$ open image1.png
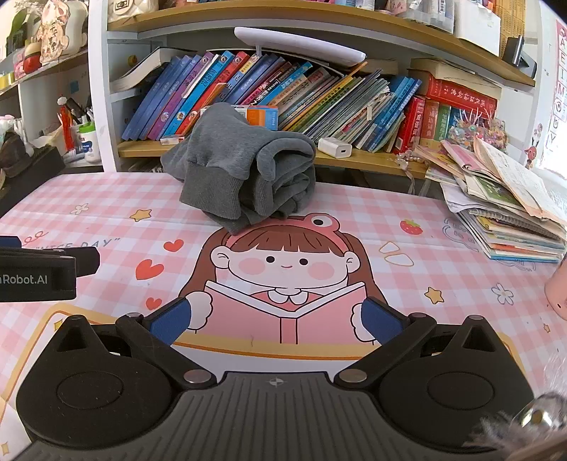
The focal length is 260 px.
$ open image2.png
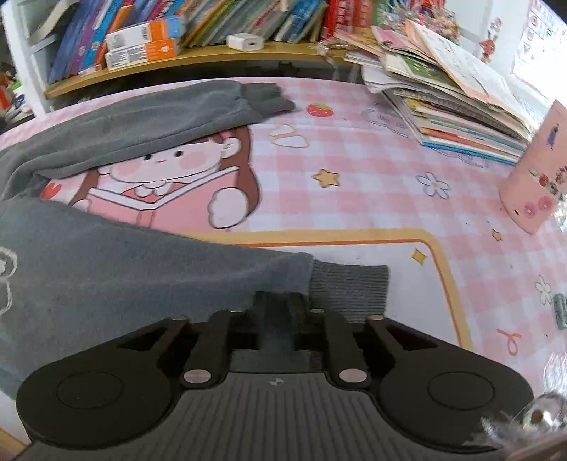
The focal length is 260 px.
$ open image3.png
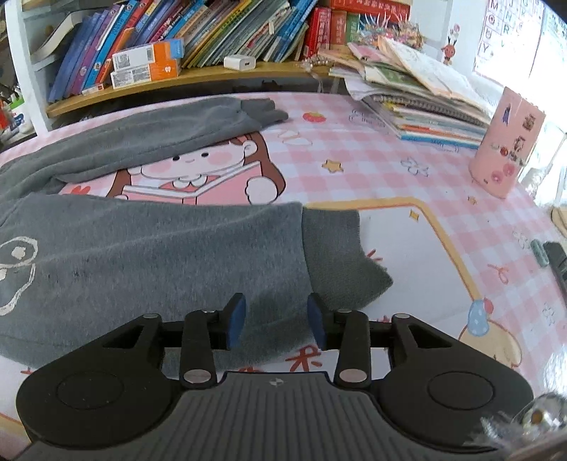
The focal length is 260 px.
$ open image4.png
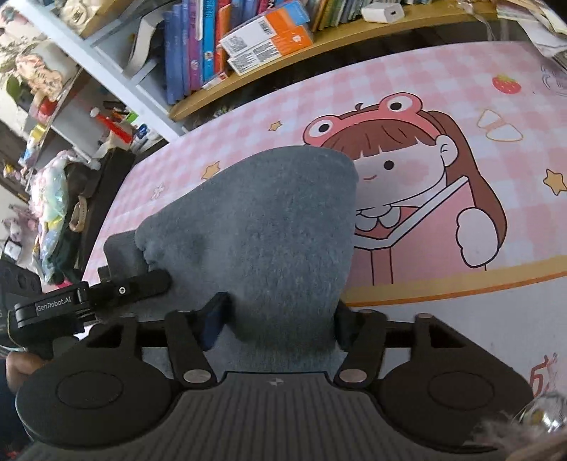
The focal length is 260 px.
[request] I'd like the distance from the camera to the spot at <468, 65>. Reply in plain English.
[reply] Measured from the camera, the spot at <468, 65> is 204 mm away.
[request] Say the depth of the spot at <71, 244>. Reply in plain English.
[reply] Along the camera's viewing axis, the spot at <71, 244> is 537 mm out.
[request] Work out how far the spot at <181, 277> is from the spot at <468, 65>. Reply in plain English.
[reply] The 3D distance between the spot at <181, 277> and the spot at <468, 65> comes to 387 mm.
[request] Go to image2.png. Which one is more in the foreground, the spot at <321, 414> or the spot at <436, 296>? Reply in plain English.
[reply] Looking at the spot at <321, 414> and the spot at <436, 296>, the camera sits closer to the spot at <321, 414>.
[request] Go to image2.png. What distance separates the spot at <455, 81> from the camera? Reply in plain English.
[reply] The camera sees the spot at <455, 81> at a depth of 218 mm.
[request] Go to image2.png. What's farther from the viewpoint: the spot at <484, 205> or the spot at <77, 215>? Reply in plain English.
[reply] Between the spot at <77, 215> and the spot at <484, 205>, the one that lies farther from the camera is the spot at <484, 205>.
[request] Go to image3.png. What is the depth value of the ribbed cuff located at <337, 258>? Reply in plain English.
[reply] The ribbed cuff located at <337, 258> appears at a camera distance of 181 mm.
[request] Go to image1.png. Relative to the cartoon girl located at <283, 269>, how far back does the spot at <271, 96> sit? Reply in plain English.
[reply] From the camera, the spot at <271, 96> is more distant than the cartoon girl located at <283, 269> by 183 mm.
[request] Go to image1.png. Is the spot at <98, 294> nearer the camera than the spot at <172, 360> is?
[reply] no
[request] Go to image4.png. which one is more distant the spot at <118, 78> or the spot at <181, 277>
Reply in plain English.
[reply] Of the spot at <118, 78> and the spot at <181, 277>, the camera is farther from the spot at <118, 78>.
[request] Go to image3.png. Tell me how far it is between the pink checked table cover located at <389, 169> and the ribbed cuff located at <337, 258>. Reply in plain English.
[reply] The 3D distance between the pink checked table cover located at <389, 169> and the ribbed cuff located at <337, 258> comes to 192 mm.
